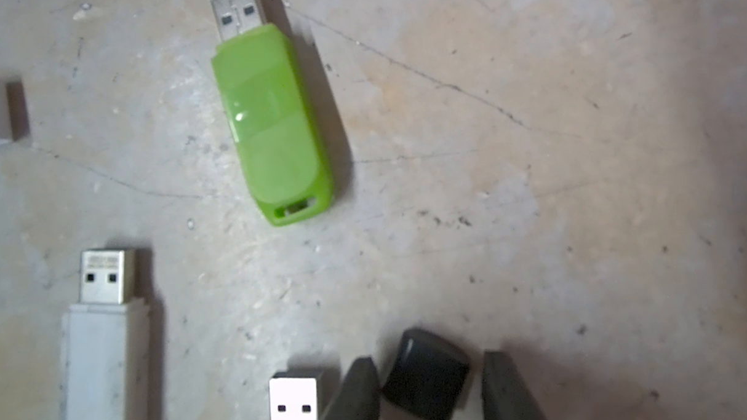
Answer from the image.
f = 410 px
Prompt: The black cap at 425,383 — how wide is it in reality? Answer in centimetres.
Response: 1.7 centimetres

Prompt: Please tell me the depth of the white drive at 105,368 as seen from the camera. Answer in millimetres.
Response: 100 millimetres

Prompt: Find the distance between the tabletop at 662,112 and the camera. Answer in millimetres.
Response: 99 millimetres

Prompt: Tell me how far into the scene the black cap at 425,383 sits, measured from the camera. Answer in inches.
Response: 3.8 inches

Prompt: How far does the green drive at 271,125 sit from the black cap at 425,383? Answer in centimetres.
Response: 6.6 centimetres

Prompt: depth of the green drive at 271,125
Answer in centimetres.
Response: 9.7 centimetres

